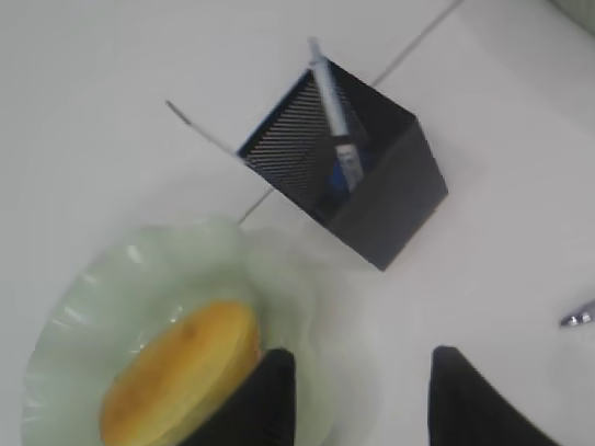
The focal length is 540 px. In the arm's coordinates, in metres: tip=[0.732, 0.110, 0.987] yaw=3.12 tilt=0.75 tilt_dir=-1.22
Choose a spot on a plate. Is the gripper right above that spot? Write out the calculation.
Plate: at (66, 362)
Going straight down, the gripper lands at: (473, 410)
Offset right in the picture ≈ -0.261 m
Offset up in the picture ≈ 0.029 m
Picture right, in the arm's axes = (cos(yaw), sin(yaw)) = (cos(3.12), sin(3.12)) = (-1.000, 0.022)
Picture up, in the arm's axes = (-sin(yaw), cos(yaw)) = (-0.022, -1.000)
Move = offset right × picture right + offset up × picture up = -0.261 × (-1.000, 0.022) + 0.029 × (-0.022, -1.000) = (0.260, -0.035) m
Target = tip + move = (0.732, 0.110) + (0.260, -0.035) = (0.992, 0.075) m
Length of the move = √(0.260² + (-0.035)²) = 0.262 m
Lined up (within 0.02 m)? 0.262 ≥ 0.02, so no
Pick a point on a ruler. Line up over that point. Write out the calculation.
Ruler: at (204, 128)
Going straight down, the gripper lands at: (473, 410)
Offset right in the picture ≈ -0.199 m
Offset up in the picture ≈ 0.217 m
Picture right, in the arm's axes = (cos(yaw), sin(yaw)) = (cos(3.12), sin(3.12)) = (-1.000, 0.022)
Picture up, in the arm's axes = (-sin(yaw), cos(yaw)) = (-0.022, -1.000)
Move = offset right × picture right + offset up × picture up = -0.199 × (-1.000, 0.022) + 0.217 × (-0.022, -1.000) = (0.194, -0.221) m
Target = tip + move = (0.732, 0.110) + (0.194, -0.221) = (0.926, -0.111) m
Length of the move = √(0.194² + (-0.221)²) = 0.294 m
Already lined up (within 0.02 m)? 0.294 ≥ 0.02, so no
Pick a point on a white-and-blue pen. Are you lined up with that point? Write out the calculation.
White-and-blue pen: at (334, 132)
Going straight down, the gripper lands at: (473, 410)
Offset right in the picture ≈ -0.056 m
Offset up in the picture ≈ 0.146 m
Picture right, in the arm's axes = (cos(yaw), sin(yaw)) = (cos(3.12), sin(3.12)) = (-1.000, 0.022)
Picture up, in the arm's axes = (-sin(yaw), cos(yaw)) = (-0.022, -1.000)
Move = offset right × picture right + offset up × picture up = -0.056 × (-1.000, 0.022) + 0.146 × (-0.022, -1.000) = (0.053, -0.147) m
Target = tip + move = (0.732, 0.110) + (0.053, -0.147) = (0.785, -0.037) m
Length of the move = √(0.053² + (-0.147)²) = 0.156 m
Lined up (within 0.02 m)? 0.156 ≥ 0.02, so no
